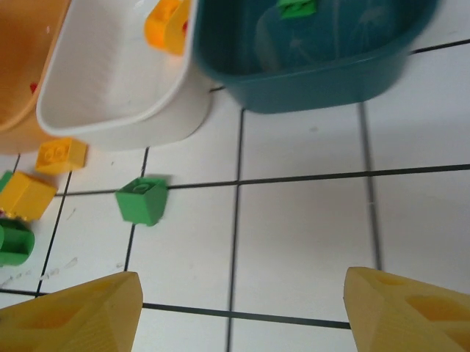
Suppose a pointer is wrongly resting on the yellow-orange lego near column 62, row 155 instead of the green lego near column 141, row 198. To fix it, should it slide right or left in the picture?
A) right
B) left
A)
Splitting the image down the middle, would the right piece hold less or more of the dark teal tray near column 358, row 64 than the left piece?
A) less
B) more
B)
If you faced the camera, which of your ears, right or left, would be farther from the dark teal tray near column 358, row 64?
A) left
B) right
B)
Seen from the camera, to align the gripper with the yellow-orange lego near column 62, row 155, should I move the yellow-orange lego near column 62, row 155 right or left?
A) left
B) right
B)
